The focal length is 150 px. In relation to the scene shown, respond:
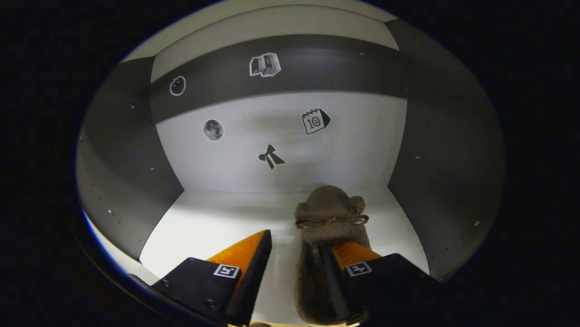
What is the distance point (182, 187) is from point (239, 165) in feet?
0.69

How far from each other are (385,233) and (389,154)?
0.526 ft

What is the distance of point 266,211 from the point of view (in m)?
0.25

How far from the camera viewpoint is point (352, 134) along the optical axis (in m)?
0.22

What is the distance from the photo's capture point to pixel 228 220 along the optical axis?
228mm

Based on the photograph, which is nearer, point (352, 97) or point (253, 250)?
point (253, 250)

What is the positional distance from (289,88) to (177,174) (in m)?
0.34

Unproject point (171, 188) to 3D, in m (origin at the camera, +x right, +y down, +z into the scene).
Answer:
(-0.294, 0.060, 0.264)

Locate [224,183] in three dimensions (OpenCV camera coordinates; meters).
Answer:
(-0.141, 0.039, 0.287)

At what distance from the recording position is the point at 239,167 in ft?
0.86

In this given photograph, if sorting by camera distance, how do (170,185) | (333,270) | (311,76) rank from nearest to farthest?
1. (333,270)
2. (311,76)
3. (170,185)

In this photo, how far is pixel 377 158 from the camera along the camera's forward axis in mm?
238

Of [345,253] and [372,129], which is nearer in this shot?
[345,253]

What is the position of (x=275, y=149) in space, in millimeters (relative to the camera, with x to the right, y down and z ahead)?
(-27, -33, 240)

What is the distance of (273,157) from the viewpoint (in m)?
0.25

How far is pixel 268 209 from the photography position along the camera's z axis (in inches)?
9.92

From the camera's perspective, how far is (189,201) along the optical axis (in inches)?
10.68

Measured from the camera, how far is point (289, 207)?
25.4 cm

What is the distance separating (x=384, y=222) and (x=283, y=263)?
174 millimetres

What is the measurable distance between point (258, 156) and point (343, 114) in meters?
0.16

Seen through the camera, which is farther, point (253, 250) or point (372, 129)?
point (372, 129)

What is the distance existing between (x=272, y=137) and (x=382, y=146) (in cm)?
19.5

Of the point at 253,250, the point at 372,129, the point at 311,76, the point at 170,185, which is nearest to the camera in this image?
the point at 253,250
